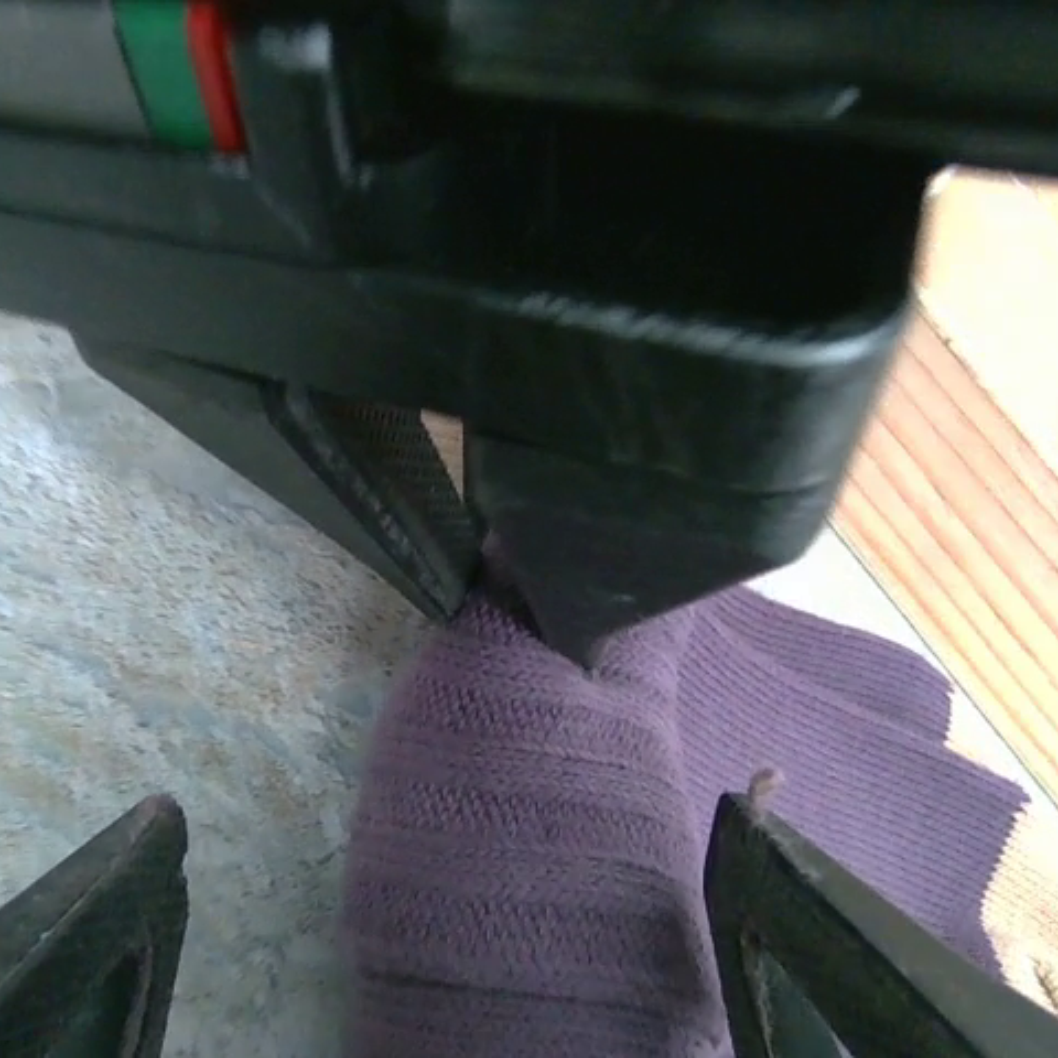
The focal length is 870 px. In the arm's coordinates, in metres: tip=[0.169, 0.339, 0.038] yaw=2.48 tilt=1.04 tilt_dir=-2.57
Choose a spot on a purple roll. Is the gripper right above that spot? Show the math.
Purple roll: pixel (534, 882)
Spot straight below the gripper: (444, 846)
Offset right in the picture ~ 0.008 m
Offset up in the picture ~ -0.004 m
Picture right, in the arm's axes = (cos(yaw), sin(yaw)) = (cos(2.48), sin(2.48)) = (-0.789, 0.614)
Picture up, in the arm's axes = (-sin(yaw), cos(yaw)) = (-0.614, -0.789)
Move = offset right * picture right + offset up * picture up = 0.008 * (-0.789, 0.614) + (-0.004) * (-0.614, -0.789) = (-0.004, 0.008) m
Goal = tip + move = (0.169, 0.339) + (-0.004, 0.008) = (0.165, 0.347) m
Length of the move = sqrt((-0.004)**2 + 0.008**2) = 0.009 m
Lined up (within 0.02 m)? 0.009 < 0.02, so yes
